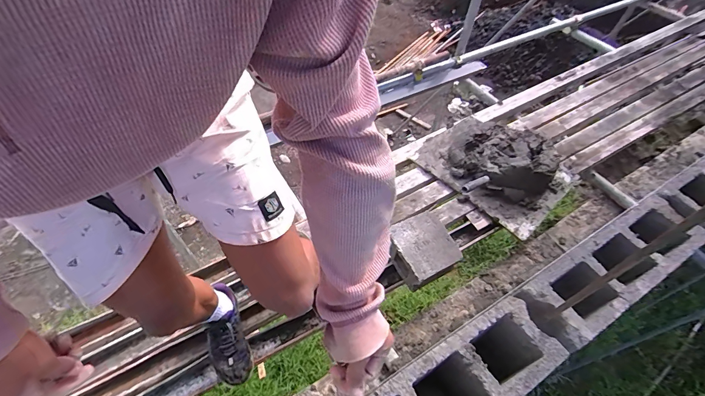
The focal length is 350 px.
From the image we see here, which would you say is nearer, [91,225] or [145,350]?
[91,225]

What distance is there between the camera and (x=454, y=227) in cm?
135.9

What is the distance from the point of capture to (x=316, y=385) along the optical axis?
105.0cm

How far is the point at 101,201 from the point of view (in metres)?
0.469

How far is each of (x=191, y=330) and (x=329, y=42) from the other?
1083 mm

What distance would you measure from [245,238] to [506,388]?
44.0 cm

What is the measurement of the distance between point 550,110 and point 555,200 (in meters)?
1.035

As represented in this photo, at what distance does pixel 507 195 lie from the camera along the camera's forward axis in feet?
4.593

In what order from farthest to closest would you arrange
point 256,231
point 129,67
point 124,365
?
1. point 124,365
2. point 256,231
3. point 129,67

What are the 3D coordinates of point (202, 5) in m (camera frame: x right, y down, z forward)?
(-0.086, -0.111, 0.203)

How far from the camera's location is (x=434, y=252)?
1125 mm

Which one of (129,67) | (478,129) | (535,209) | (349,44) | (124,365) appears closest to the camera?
(129,67)

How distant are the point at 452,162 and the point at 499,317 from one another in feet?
3.339

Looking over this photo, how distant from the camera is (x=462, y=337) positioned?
22.07 inches

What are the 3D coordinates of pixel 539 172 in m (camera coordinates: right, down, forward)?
(0.730, -0.098, 1.374)

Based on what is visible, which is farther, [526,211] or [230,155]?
[526,211]

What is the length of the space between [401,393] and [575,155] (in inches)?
62.57

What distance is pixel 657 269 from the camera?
633 millimetres

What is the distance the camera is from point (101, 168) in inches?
10.54

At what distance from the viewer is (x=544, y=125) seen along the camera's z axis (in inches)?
72.16

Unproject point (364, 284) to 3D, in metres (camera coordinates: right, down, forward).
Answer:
(0.013, 0.098, 0.398)

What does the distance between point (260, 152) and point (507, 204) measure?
115.8cm

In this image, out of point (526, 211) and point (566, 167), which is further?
point (566, 167)
